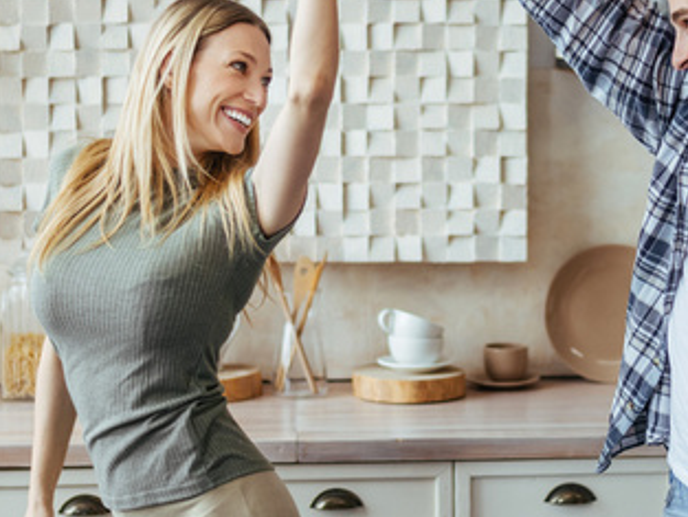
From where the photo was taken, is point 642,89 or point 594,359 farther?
point 594,359

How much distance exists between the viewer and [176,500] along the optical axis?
2.10 metres

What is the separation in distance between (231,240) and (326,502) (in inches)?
38.6

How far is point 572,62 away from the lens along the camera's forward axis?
2.32 meters

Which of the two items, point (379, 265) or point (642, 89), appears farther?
point (379, 265)

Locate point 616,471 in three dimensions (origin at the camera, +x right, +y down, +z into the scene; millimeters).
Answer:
(504, 395, 2902)

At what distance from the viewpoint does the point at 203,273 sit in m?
2.05

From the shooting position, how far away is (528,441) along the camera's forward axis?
2.87 metres

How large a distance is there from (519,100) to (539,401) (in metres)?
0.63

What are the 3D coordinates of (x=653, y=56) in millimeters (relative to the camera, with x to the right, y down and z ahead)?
(450, -294, 2262)

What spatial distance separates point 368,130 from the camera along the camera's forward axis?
130 inches

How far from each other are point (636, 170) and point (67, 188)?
5.09 ft

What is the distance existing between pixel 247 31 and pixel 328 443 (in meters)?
0.96

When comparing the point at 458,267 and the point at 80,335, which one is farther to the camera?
the point at 458,267

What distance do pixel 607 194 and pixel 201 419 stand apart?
1.53 meters

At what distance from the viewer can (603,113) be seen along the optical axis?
11.1ft

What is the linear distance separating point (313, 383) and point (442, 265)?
40 centimetres

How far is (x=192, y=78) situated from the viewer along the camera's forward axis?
2157mm

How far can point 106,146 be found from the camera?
233cm

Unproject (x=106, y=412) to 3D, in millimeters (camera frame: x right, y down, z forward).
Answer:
(-313, 204, 2126)

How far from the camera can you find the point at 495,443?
2.88m
